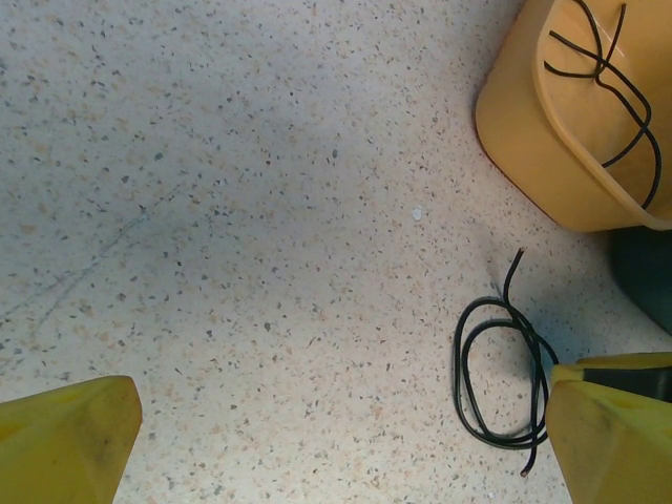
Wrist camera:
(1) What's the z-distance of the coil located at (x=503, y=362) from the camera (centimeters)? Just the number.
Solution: 26.4
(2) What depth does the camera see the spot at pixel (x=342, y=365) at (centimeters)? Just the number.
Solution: 21.5
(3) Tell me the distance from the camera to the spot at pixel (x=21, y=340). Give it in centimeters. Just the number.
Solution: 15.8
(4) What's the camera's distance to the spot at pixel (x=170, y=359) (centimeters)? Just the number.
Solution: 18.0
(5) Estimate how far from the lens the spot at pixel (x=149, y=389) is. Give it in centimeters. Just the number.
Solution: 17.4
